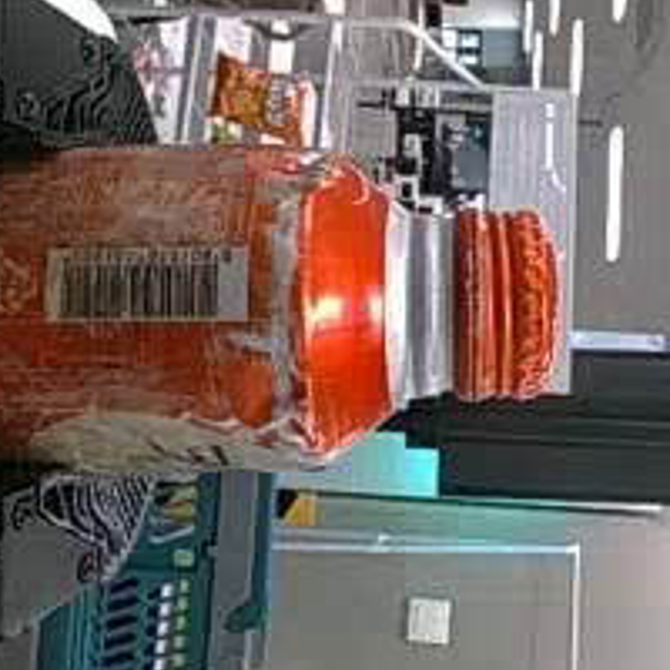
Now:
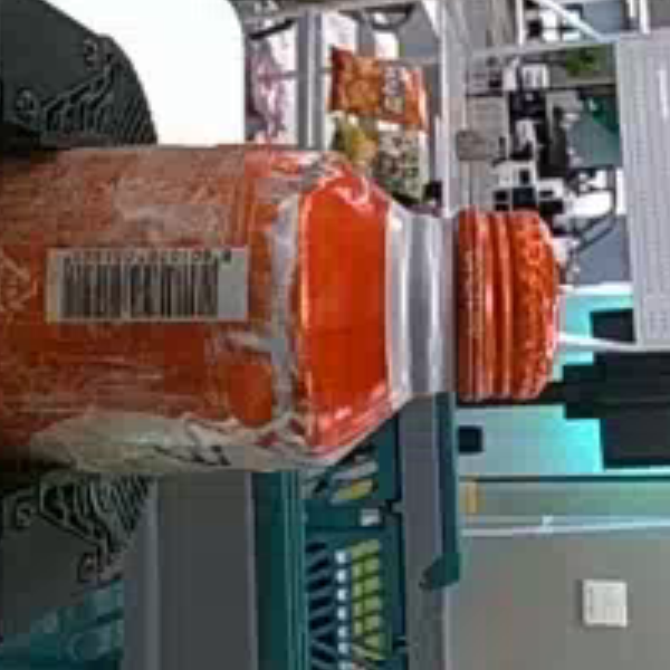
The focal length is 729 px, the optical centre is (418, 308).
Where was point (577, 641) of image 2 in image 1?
[397, 656]
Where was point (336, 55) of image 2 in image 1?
[223, 61]
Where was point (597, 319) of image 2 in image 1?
hidden
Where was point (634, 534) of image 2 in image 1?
[463, 556]
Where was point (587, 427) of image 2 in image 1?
[427, 455]
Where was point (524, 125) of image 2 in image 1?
[412, 140]
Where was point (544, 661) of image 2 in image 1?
out of view
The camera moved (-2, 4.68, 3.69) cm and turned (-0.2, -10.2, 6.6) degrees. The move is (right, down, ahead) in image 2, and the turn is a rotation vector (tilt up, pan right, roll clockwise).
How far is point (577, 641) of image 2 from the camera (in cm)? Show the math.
Same point in image 1: (397, 656)
Lens distortion: small
Corrected for the turn = (397, 656) rotated by (0.2, 10.2, -6.6) degrees = (568, 651)
Parallax in y = 651 - 641 = 10 px
Pixels from centre = 651 - 308 = 343 px
Depth = (focal length · move down - pixels from centre · move ahead) / parallax = (729 · 4.68 - 343 · 3.69) / 10 = (3411.72 - 1265.67) / 10 = 2146.05 / 10 = 214.6 cm
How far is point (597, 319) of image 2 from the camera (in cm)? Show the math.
Same point in image 1: hidden, so can't triangulate
Depth ≈ 161.6 cm
